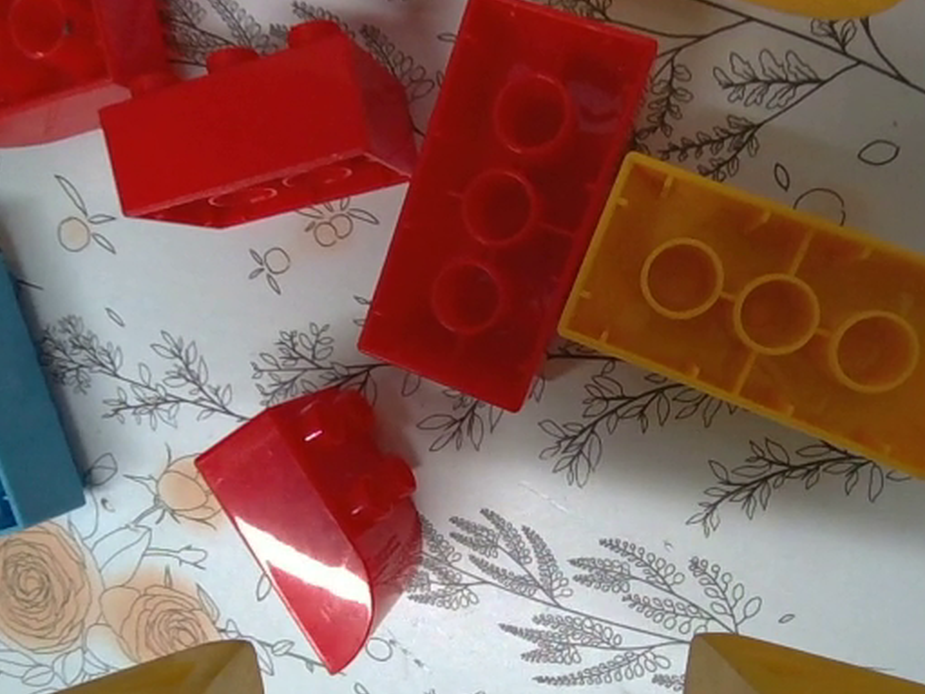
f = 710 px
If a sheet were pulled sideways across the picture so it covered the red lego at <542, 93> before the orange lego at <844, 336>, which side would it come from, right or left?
left
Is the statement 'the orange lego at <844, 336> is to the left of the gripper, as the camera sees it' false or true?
false
